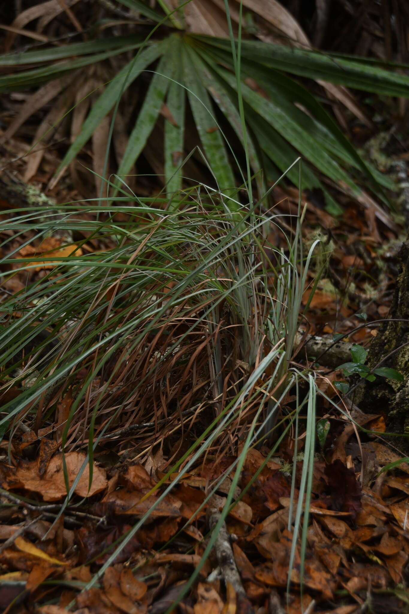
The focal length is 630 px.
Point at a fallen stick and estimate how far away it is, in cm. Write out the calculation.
Pixel: (227, 557)
Opposite edges: (211, 509), (249, 612)
Span in pixels = √((249 - 211)² + (612 - 509)²) = 110 px
Physical span ≈ 15.0 cm
Distance from the camera = focal length · physical span / span in pixels = 630 · 15.0 / 110 = 85.9 cm
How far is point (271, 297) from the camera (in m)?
1.050
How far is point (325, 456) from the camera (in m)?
1.069
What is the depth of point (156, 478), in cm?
96.5
